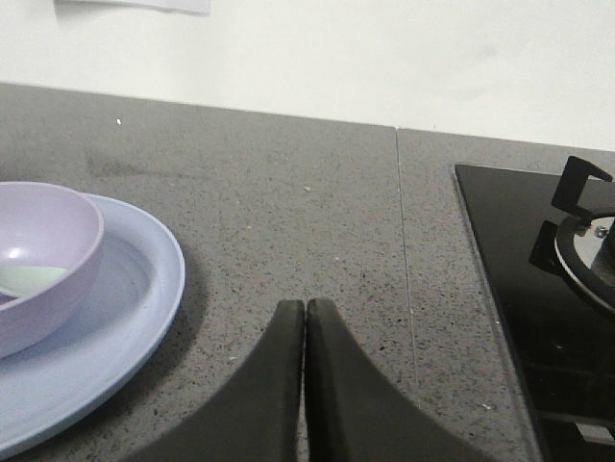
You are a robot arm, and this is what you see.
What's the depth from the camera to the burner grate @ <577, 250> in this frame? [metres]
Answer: approximately 0.388 meters
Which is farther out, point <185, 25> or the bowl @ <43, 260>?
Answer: point <185, 25>
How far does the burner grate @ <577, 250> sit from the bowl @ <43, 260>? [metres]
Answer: approximately 0.406 meters
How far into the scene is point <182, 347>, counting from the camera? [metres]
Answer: approximately 0.286 meters
